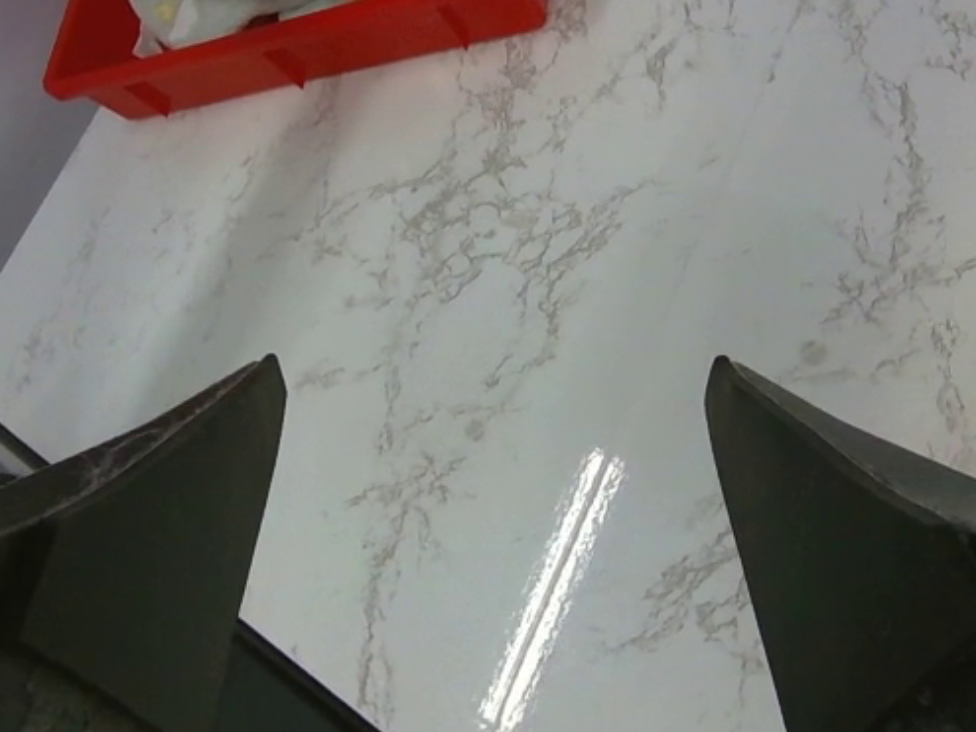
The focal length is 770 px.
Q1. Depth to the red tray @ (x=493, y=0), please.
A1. 51.2 centimeters

